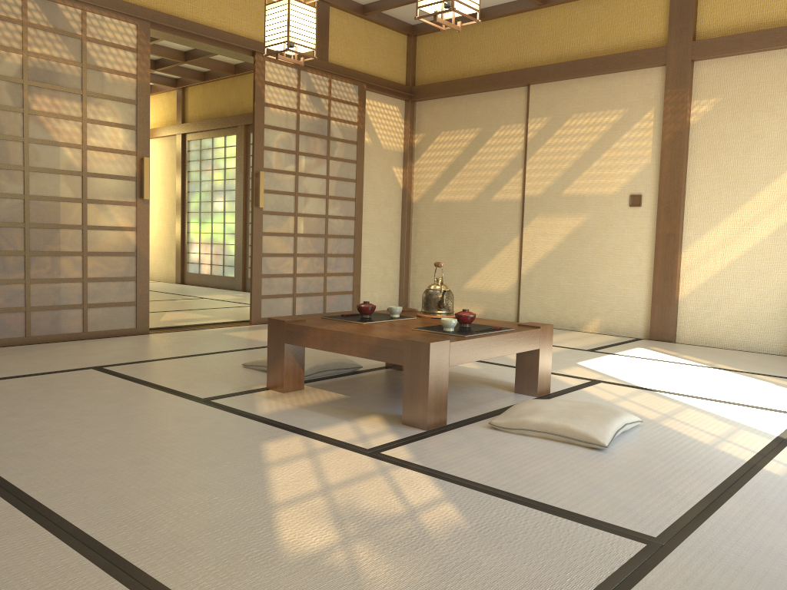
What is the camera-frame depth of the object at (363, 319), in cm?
350.4
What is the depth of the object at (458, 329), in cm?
315.9
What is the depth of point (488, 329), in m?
3.11
